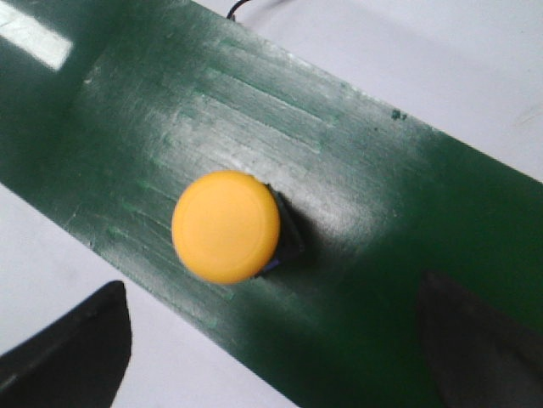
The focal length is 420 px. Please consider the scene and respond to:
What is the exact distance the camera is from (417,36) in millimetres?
280

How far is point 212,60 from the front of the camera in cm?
22.9

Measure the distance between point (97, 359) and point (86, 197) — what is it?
0.157m

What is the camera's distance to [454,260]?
0.195m

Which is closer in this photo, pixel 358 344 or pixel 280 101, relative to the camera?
pixel 358 344

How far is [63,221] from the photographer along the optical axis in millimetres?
234

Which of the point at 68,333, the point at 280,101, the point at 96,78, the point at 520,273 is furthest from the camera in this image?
the point at 96,78

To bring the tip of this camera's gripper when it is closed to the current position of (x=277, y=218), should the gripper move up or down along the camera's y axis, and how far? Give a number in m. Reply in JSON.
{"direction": "up", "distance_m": 0.024}

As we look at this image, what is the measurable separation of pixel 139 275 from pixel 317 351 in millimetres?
100

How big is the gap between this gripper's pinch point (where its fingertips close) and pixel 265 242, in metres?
0.025

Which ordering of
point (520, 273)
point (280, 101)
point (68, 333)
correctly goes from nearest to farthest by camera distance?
point (68, 333) → point (520, 273) → point (280, 101)

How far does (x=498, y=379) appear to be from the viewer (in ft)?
0.256

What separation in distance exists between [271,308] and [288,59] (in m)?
0.129

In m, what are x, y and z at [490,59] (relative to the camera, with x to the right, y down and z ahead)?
(0.142, -0.086, 0.269)

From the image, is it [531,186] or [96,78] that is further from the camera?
[96,78]

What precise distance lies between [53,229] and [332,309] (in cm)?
22.1

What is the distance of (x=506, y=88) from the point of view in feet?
0.870

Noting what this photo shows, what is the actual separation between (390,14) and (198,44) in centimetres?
13.8

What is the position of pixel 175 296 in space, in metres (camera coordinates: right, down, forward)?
(-0.049, 0.053, 0.218)

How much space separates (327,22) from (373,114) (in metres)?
0.116

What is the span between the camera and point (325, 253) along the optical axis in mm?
206

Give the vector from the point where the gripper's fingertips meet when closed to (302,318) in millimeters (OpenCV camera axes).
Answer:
(13, 28, 88)

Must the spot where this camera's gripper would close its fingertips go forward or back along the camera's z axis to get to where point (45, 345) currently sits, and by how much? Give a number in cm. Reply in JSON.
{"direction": "back", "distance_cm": 3.6}

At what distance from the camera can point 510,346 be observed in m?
0.076

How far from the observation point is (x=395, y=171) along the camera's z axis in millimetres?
204

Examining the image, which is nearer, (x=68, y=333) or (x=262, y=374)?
(x=68, y=333)

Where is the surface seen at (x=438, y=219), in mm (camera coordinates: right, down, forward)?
(80, 12, 198)
